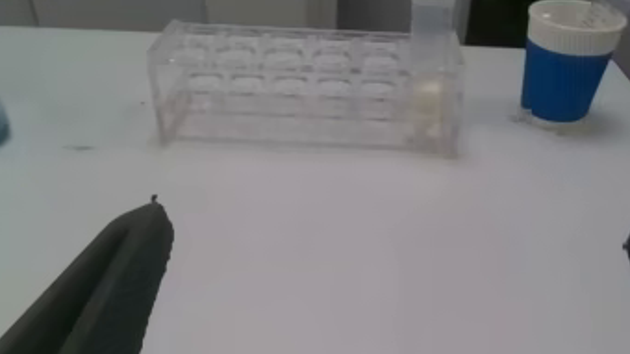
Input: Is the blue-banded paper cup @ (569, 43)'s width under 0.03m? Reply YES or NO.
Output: NO
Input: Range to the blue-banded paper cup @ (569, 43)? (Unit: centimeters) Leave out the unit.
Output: 47.0
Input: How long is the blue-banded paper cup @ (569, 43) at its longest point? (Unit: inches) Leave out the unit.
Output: 4.1
